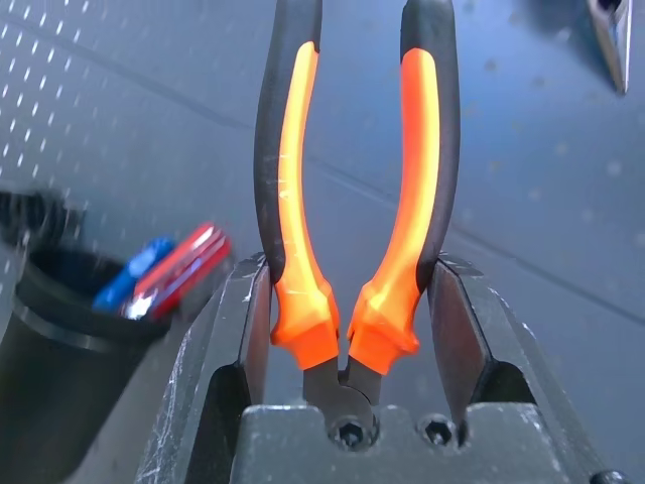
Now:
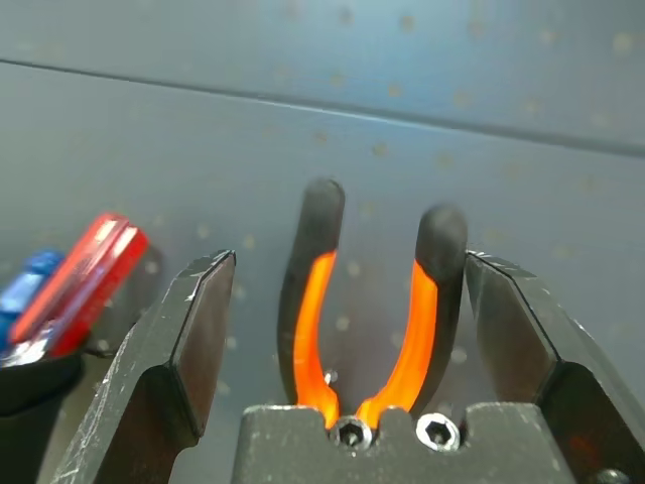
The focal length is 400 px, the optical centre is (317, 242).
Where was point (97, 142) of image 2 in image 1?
[211, 164]
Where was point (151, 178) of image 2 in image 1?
[243, 203]
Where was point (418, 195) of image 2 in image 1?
hidden
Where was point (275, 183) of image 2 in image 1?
[331, 233]
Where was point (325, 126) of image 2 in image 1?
[377, 204]
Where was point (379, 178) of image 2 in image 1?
hidden
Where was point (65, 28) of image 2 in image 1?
[209, 75]
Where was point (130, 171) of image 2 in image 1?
[230, 193]
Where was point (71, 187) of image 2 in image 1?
[184, 190]
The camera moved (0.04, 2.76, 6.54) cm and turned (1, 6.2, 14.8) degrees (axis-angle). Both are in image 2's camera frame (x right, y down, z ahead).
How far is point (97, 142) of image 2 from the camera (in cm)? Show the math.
In image 1: (211, 164)
Lens distortion: small
With the camera's turn undone = (211, 164) rotated by (-1, -6.2, -14.8) degrees = (148, 205)
Disparity in y = 205 - 142 = 63 px
Pixels from centre = 205 - 242 = -37 px
Depth = (focal length * move down - pixels from centre * move ahead) / disparity = (400 * 2.76 - (-37) * 6.54) / 63 = (1104 - (-241.98)) / 63 = 1345.98 / 63 = 21.4 cm
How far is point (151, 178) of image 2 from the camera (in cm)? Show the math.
In image 1: (243, 203)
Lens distortion: small
With the camera's turn undone = (243, 203) rotated by (-1, -6.2, -14.8) degrees = (191, 235)
Disparity in y = 235 - 178 = 57 px
Pixels from centre = 235 - 242 = -7 px
Depth = (focal length * move down - pixels from centre * move ahead) / disparity = (400 * 2.76 - (-7) * 6.54) / 57 = (1104 - (-45.78)) / 57 = 1149.78 / 57 = 20.2 cm
